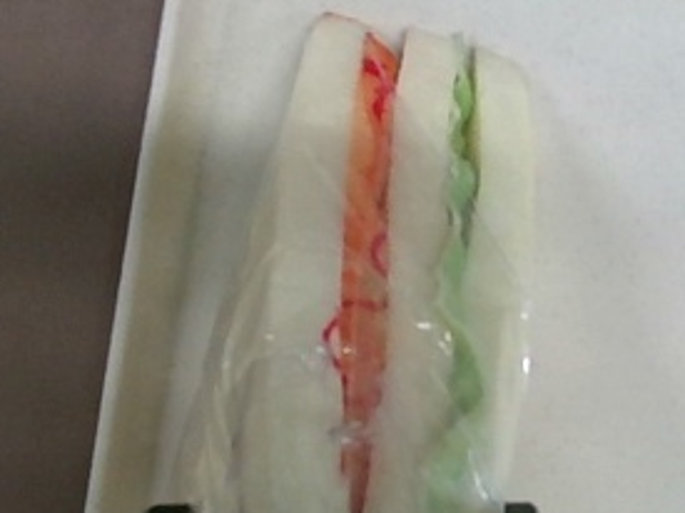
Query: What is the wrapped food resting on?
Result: The wrapped food is resting on a white, tray-like surface.
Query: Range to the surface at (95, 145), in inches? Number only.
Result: 9.0
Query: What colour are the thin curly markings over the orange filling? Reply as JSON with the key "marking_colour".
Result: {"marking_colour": "red"}
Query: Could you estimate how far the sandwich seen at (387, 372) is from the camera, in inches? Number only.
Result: 6.3
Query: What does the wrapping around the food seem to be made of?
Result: The wrapping seems to be made of clear plastic.
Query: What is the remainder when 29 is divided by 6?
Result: The remainder is 5.
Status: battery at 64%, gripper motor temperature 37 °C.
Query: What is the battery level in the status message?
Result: The battery level is 64%.
